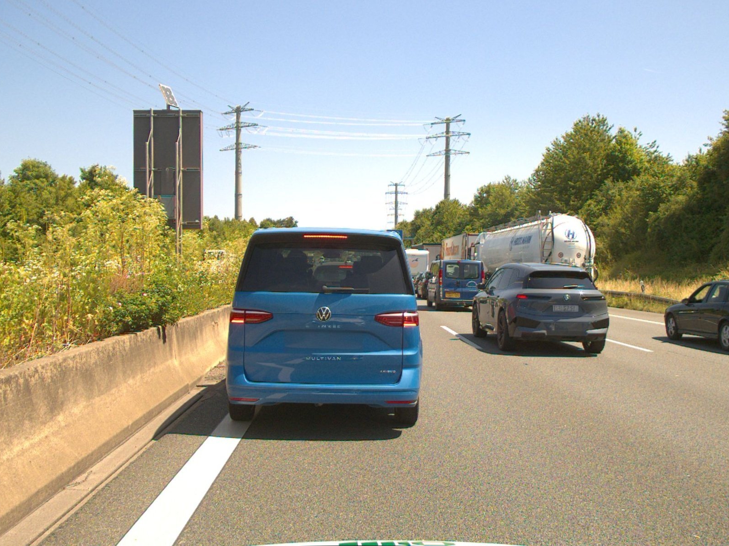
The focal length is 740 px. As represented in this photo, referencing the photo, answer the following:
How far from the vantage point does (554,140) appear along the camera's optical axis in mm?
77391

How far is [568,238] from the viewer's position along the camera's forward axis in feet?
94.2

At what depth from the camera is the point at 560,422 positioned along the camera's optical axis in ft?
24.5

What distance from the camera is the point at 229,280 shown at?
14.3m

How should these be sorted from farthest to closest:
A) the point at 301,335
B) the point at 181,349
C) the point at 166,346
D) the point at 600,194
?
the point at 600,194, the point at 181,349, the point at 166,346, the point at 301,335

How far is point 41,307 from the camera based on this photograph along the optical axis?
5869 mm

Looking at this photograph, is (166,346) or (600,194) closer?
(166,346)

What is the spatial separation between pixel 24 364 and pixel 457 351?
9.39 meters

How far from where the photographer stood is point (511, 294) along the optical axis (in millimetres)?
14017

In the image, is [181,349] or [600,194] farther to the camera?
[600,194]

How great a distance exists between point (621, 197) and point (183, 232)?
181ft

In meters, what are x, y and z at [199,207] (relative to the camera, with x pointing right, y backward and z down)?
(-3.03, -13.48, -1.16)

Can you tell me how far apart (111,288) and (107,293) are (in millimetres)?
63

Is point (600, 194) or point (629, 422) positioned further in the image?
point (600, 194)

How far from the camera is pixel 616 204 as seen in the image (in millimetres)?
61897

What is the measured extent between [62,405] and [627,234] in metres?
55.2

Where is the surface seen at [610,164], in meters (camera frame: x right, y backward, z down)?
(22.40, -67.23, -9.43)

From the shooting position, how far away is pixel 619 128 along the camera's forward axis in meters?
67.5

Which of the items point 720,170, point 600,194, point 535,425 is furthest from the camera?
point 600,194

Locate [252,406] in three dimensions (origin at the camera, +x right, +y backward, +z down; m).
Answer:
(-1.04, -6.79, 1.18)

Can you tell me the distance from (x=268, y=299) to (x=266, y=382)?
0.72m

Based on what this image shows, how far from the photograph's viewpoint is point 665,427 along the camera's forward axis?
7.39m

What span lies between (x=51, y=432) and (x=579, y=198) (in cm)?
6895
